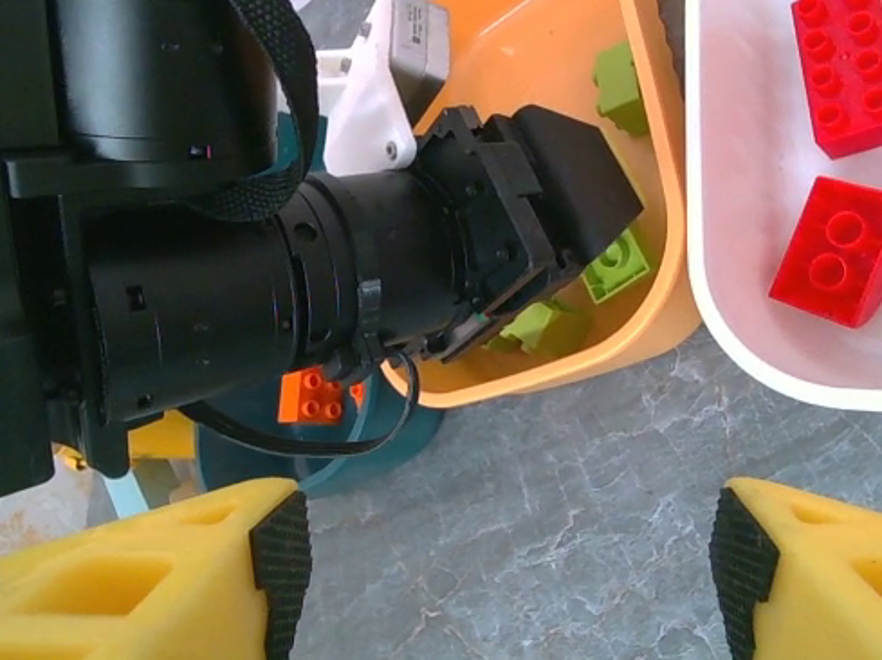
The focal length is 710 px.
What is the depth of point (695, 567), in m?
0.275
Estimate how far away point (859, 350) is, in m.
0.248
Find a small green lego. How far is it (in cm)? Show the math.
Location: (621, 103)
Endpoints: (607, 50), (626, 132)
Size in pixels = √((626 − 607)² + (132 − 50)²) = 84 px
Real size ≈ 3.9 cm
Distance = focal length × real size ÷ size in pixels = 710 × 3.9 ÷ 84 = 33.0 cm
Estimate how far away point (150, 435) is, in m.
0.449
